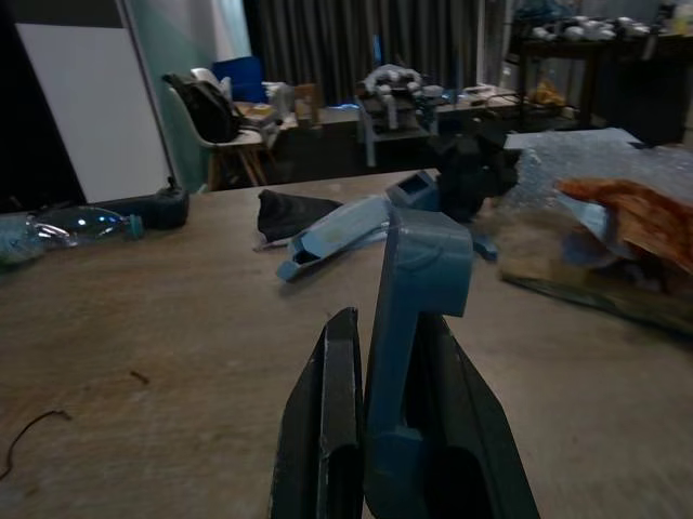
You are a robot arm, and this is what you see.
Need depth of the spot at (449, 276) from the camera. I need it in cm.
The depth is 7.5 cm.
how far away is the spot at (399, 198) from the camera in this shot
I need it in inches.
Somewhere near 18.3 in.
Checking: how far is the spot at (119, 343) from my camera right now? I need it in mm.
Roughly 333 mm from the viewpoint.
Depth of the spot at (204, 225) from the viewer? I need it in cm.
The depth is 53.7 cm.
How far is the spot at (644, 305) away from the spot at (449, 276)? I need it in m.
approx 0.291 m
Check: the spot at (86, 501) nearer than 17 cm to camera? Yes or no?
No
